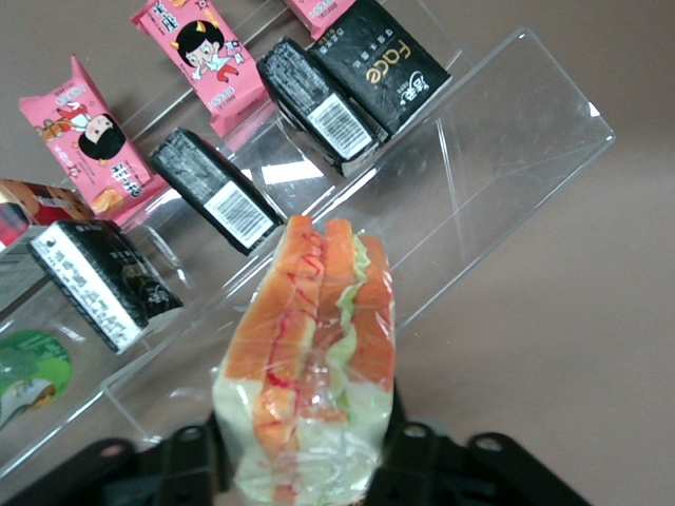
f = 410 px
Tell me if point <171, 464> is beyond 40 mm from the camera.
Yes

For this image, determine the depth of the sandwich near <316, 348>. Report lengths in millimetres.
The sandwich near <316, 348> sits about 115 mm away.

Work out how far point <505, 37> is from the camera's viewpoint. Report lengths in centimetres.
Maybe 36.1 cm.

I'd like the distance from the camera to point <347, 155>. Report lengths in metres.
About 0.215 m.

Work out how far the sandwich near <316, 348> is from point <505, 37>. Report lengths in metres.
It comes to 0.364 m.

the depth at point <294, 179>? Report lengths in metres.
It's 0.342 m away.

